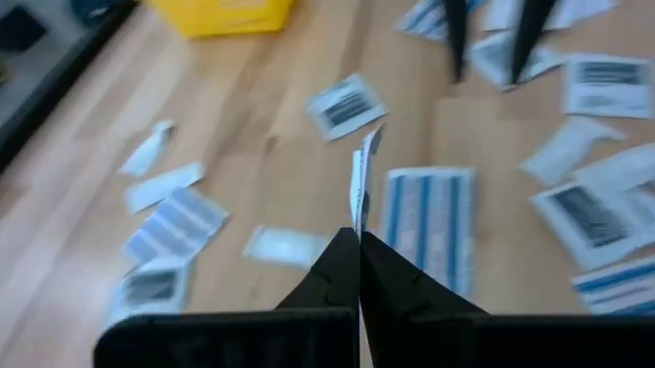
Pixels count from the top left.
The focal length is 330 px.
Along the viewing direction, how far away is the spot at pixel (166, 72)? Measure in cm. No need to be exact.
Approximately 36 centimetres.

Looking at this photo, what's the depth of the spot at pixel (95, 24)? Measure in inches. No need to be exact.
I'd say 16 inches.

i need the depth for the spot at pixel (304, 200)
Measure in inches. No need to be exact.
The depth is 9 inches.

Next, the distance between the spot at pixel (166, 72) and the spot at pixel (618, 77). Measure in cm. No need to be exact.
Around 40 centimetres, point to point.

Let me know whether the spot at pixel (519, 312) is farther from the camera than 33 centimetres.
no

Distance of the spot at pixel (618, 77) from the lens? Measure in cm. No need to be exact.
Somewhere near 23 centimetres.

